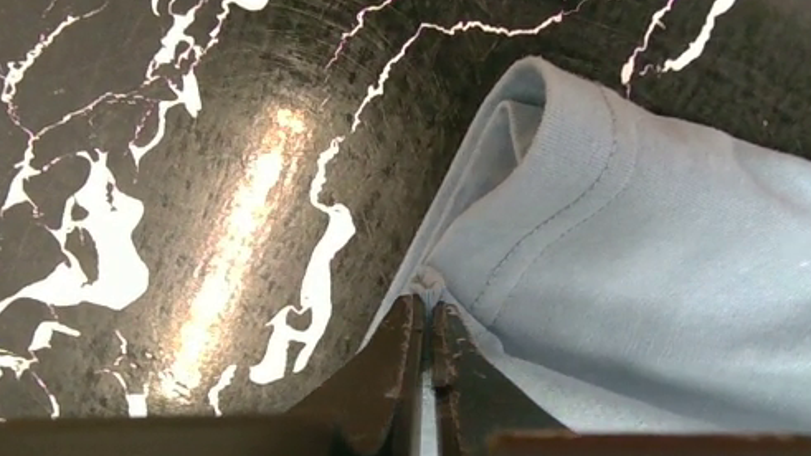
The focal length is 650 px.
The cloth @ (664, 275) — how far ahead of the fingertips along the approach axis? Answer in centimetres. Roughly 1.3 centimetres
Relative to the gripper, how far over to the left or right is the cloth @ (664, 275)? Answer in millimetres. 57 millimetres to the right
